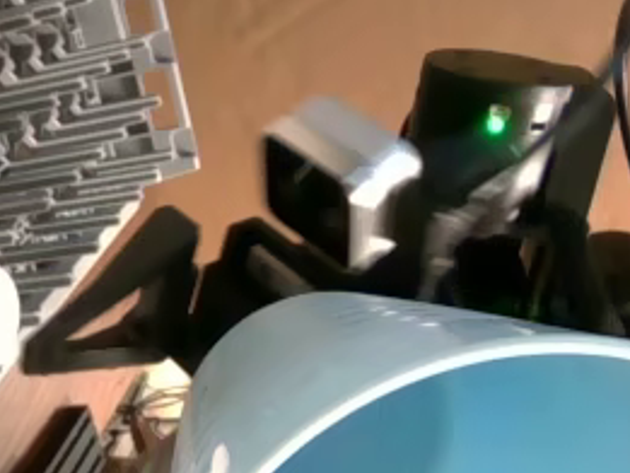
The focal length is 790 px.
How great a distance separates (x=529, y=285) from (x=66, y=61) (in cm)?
47.4

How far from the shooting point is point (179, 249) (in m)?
0.280

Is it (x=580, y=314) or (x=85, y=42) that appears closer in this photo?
(x=580, y=314)

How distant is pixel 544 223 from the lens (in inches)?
12.79

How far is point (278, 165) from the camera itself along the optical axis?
0.250 meters

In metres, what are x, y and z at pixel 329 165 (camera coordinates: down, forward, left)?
(-0.020, 0.233, -0.003)

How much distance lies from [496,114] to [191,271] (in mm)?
122

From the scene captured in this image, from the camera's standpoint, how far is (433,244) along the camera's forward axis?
275 mm

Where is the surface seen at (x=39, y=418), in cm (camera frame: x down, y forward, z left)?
(14.8, 60.4, 22.3)

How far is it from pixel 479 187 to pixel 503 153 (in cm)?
1.4

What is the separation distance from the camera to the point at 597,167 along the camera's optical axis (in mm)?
322

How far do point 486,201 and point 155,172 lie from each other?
1.437 feet

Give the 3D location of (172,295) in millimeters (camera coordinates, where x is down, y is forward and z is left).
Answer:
(22, 292, 54)

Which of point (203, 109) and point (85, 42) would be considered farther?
point (203, 109)

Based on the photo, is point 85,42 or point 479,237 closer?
point 479,237

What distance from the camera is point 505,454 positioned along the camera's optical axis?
137mm

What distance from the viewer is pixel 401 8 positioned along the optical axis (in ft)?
3.002

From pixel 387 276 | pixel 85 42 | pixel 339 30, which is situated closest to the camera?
pixel 387 276

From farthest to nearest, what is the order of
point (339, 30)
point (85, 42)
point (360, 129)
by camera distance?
point (339, 30) > point (85, 42) > point (360, 129)

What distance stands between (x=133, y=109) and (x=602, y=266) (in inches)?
19.11

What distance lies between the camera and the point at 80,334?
0.915 ft

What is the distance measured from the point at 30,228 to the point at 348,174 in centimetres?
43.1

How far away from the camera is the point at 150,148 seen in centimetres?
78.8
